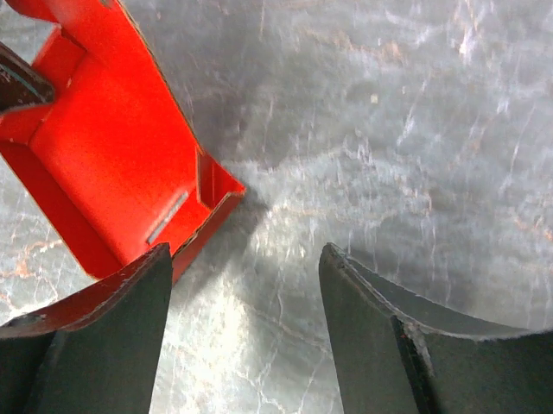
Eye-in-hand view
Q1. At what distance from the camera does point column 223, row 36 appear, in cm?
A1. 19.7 centimeters

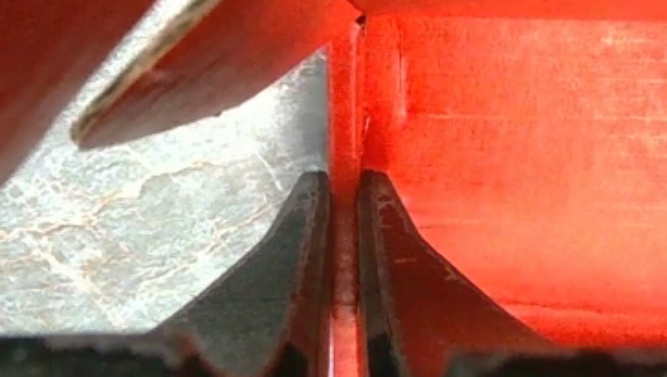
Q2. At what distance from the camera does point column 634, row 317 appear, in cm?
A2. 16.3 centimeters

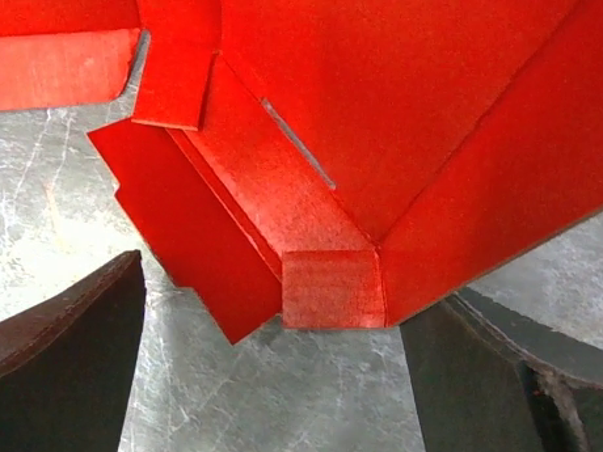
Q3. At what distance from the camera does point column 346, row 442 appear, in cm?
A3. 16.2 centimeters

